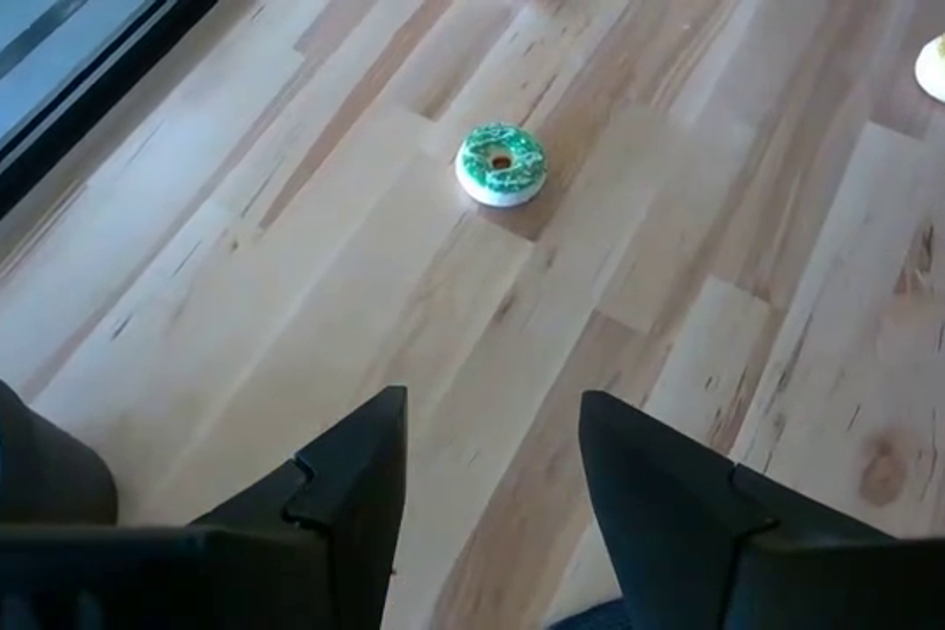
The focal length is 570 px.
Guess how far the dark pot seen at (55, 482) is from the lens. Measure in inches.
Somewhere near 8.3 inches.
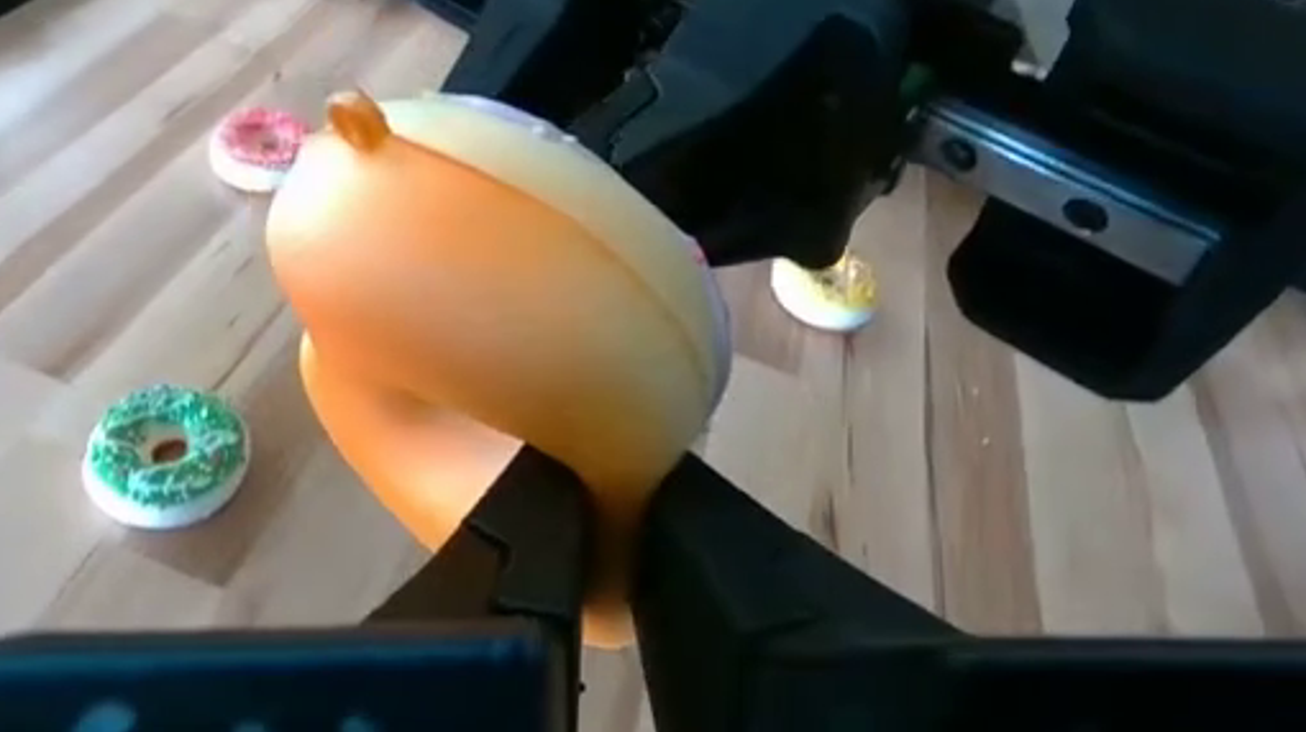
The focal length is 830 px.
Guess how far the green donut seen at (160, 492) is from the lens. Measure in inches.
Somewhere near 10.2 inches.
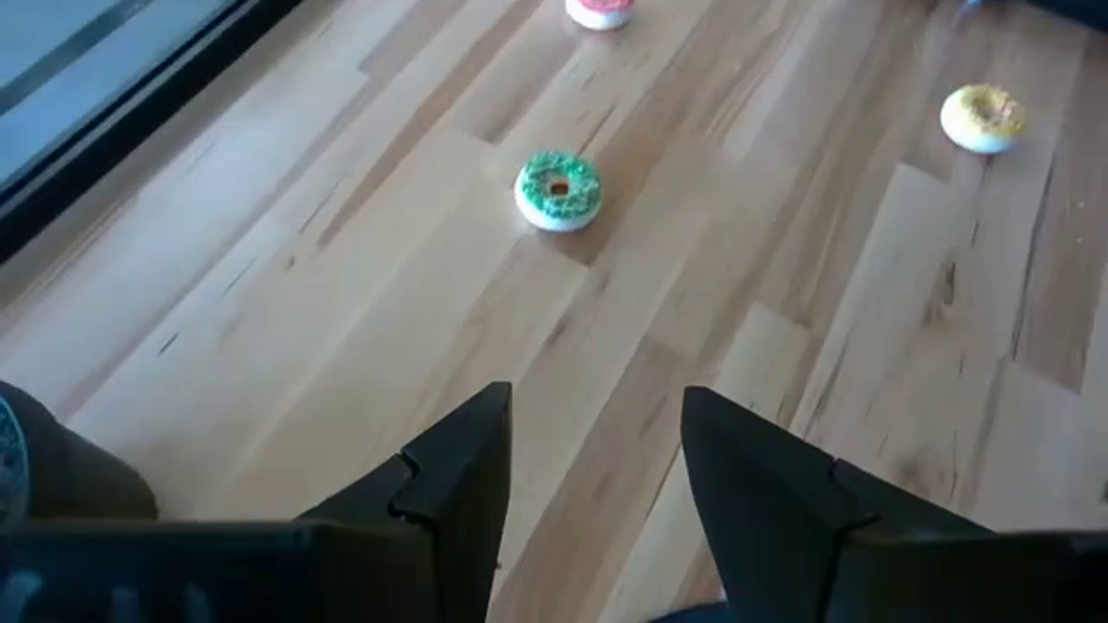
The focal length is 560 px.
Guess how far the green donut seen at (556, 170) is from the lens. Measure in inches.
Somewhere near 12.9 inches.
